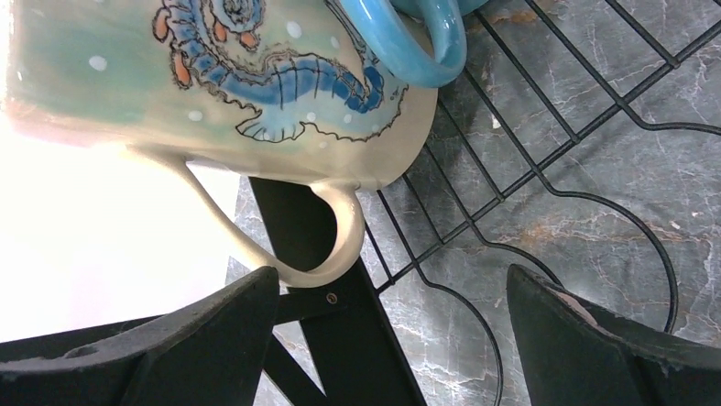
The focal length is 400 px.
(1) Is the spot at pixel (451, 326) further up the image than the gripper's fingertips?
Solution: No.
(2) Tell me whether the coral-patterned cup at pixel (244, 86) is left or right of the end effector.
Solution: Left, as far as I can tell.
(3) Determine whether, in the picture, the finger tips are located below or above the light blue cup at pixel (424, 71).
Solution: The finger tips appear below the light blue cup at pixel (424, 71) in the picture.
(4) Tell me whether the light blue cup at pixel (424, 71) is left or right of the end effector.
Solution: Right, as far as I can tell.
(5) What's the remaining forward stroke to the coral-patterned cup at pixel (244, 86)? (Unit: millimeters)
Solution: 30 millimeters along the approach axis.
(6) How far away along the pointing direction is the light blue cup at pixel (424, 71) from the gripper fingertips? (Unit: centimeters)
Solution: The light blue cup at pixel (424, 71) is 4.4 centimeters ahead.
